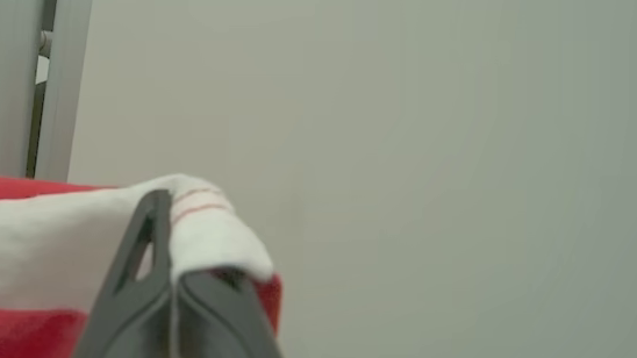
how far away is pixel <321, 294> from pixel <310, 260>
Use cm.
Roughly 3.0 centimetres
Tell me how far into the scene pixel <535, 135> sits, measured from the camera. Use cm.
Roughly 49.6 centimetres
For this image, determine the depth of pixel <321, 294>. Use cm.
Roughly 50.5 centimetres
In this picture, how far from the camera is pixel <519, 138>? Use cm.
Roughly 49.5 centimetres
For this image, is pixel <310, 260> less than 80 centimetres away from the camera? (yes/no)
Yes
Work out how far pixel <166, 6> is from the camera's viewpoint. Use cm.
Roughly 45.0 centimetres
